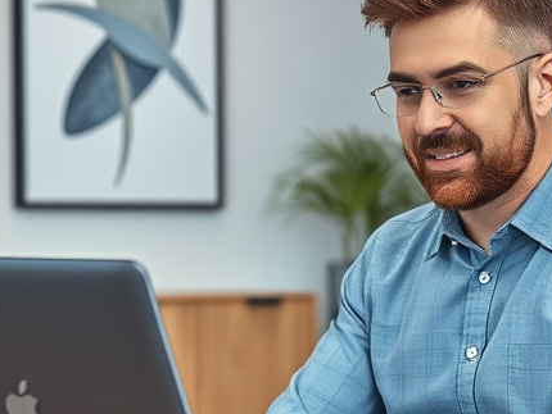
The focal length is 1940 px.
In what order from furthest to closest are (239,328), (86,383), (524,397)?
(239,328), (524,397), (86,383)

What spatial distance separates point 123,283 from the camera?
144cm

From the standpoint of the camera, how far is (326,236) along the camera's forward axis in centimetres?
677

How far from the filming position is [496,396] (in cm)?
206

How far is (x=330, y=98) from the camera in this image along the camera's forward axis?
267 inches

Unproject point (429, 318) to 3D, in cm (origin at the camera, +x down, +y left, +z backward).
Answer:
(13, -17, -217)

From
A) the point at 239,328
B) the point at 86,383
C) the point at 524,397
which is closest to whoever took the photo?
the point at 86,383

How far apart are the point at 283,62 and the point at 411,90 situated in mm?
4603

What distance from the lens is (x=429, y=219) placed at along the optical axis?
7.59 ft

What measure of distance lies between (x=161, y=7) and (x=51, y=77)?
46cm

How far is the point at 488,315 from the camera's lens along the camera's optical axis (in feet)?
6.95

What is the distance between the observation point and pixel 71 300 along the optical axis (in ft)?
4.89

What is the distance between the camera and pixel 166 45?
639cm

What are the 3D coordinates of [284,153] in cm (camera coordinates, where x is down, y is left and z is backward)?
(-19, -3, -667)

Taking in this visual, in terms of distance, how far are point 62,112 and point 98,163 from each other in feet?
0.67

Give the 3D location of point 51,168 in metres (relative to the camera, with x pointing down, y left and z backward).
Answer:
(-0.12, 0.71, -6.18)

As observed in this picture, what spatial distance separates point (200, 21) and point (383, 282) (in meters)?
4.26

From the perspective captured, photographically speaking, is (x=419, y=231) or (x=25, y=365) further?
(x=419, y=231)

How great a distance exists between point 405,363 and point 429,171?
223mm

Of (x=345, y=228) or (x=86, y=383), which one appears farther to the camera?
(x=345, y=228)

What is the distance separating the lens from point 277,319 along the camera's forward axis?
6136 mm

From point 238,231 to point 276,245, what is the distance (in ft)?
0.53

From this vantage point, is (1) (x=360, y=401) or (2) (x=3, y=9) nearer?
(1) (x=360, y=401)
